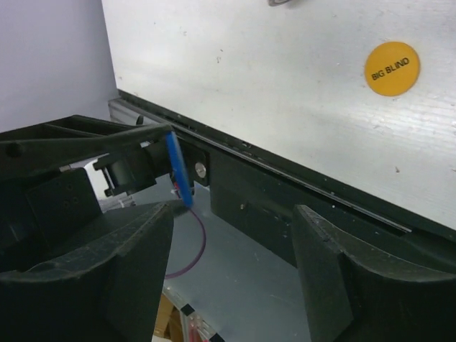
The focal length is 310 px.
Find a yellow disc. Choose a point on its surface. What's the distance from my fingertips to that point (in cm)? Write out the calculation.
Where the fingertips would meet: pixel (231, 207), depth ≈ 14.9 cm
Yellow disc: pixel (393, 62), depth ≈ 27.7 cm
Forward = object depth - fingertip depth = 27.7 - 14.9 = 12.8 cm
Right of the fingertips ≈ 14.3 cm
Down from the fingertips ≈ -11.4 cm
Straight-line distance = √(forward² + right² + down²) = √(12.8² + 14.3² + (-11.4)²) = 22.3 cm
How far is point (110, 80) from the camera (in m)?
0.76
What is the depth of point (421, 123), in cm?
28.0
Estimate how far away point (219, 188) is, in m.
0.55
